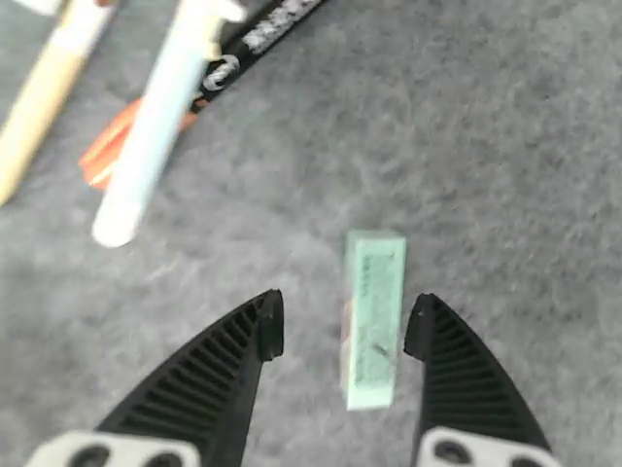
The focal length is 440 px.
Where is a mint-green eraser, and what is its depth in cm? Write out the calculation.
Location: (374, 316)
Edge pixels: (343, 318), (401, 322)
Apparent size = √((401 - 343)² + (322 - 318)²) = 58 px
Real size ≈ 2.1 cm
Distance from the camera = focal length × real size / apparent size = 440 × 2.1 / 58 = 15.9 cm
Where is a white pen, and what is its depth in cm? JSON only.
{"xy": [160, 117], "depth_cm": 13.4}
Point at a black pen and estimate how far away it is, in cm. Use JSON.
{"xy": [267, 31], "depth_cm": 14.3}
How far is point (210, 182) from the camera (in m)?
0.157
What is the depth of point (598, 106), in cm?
14.4
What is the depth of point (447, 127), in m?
0.149
